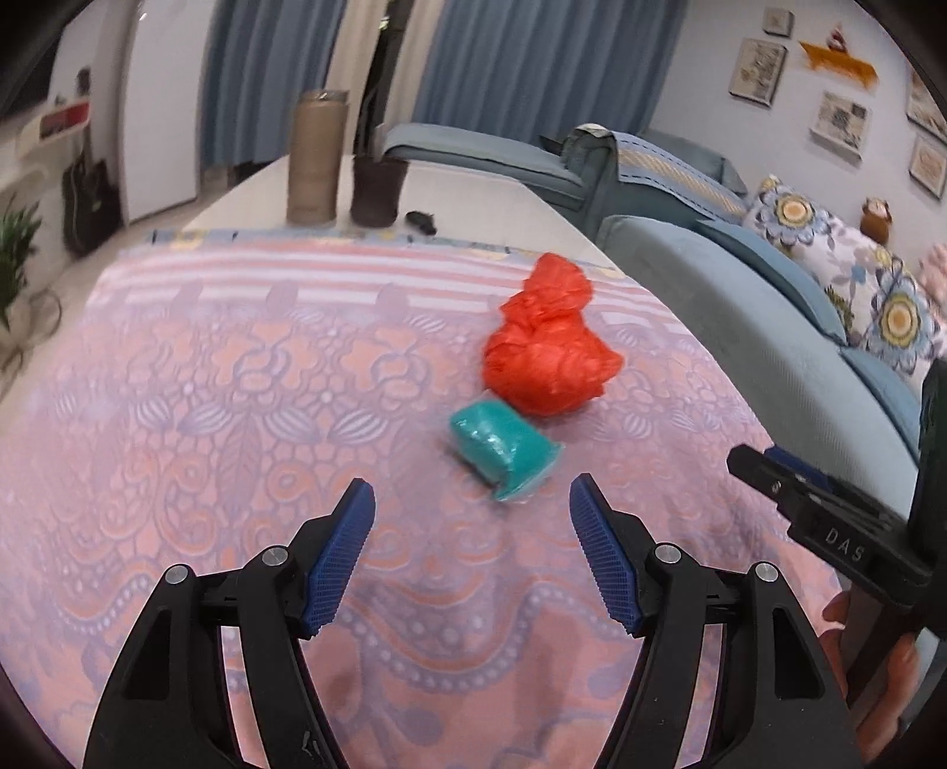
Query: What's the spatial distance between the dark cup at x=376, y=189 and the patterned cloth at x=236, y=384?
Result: 32.9 cm
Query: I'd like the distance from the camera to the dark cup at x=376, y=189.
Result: 40.7 cm
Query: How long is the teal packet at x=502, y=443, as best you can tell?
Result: 5.7 cm
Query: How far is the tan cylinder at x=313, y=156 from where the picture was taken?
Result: 34.0 cm
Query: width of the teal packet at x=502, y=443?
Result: 4.0 cm
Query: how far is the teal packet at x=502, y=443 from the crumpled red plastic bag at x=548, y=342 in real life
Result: 7.7 cm
